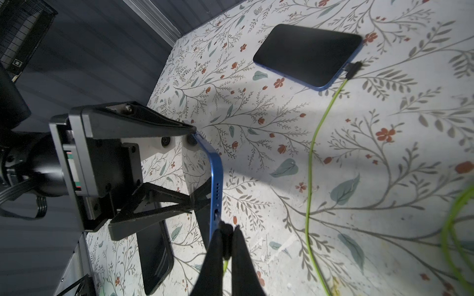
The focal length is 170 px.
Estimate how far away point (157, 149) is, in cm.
21.5
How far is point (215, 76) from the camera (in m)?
0.371
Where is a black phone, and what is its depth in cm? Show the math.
Position in the image: (308, 54)
Edge pixels: (295, 81), (317, 29)
Span in the image = sqrt((317 - 295)^2 + (81 - 29)^2) = 56 px
Physical span ≈ 7.7 cm
Depth = focal length * physical span / span in the image = 170 * 7.7 / 56 = 23.4 cm
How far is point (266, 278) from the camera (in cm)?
17.0
